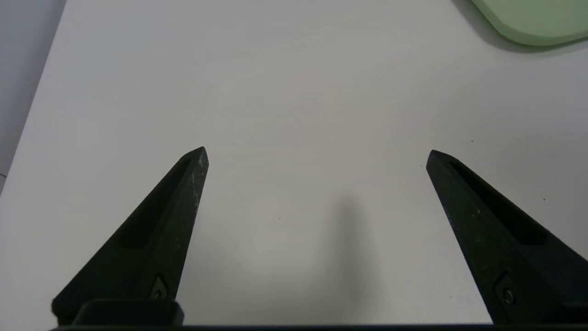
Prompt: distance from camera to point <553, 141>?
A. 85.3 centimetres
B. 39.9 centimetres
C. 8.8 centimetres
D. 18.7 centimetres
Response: D. 18.7 centimetres

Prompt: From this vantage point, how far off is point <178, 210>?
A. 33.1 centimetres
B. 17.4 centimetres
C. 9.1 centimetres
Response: C. 9.1 centimetres

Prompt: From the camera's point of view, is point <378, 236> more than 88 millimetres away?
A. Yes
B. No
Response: A. Yes

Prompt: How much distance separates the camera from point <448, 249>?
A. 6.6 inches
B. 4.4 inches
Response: A. 6.6 inches

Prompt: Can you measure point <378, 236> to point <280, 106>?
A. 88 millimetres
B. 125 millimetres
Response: B. 125 millimetres

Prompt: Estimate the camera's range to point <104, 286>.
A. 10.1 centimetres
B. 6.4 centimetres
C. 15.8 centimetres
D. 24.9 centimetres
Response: B. 6.4 centimetres

